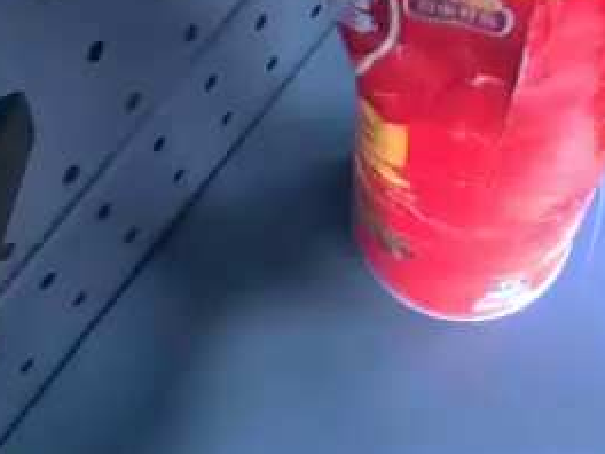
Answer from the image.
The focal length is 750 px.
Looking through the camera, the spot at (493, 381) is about 22.2 cm away.
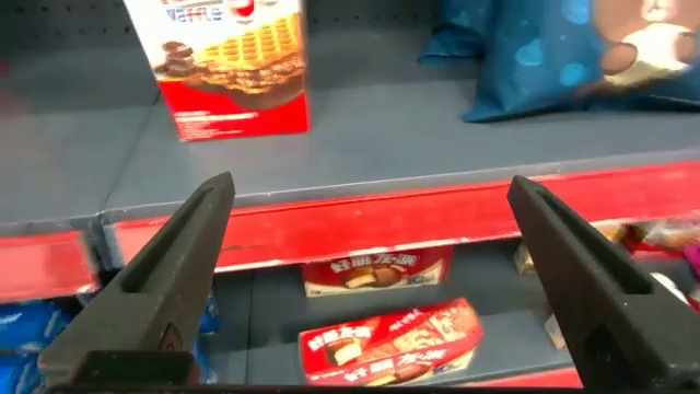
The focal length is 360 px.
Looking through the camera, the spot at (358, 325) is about 50.4 cm away.
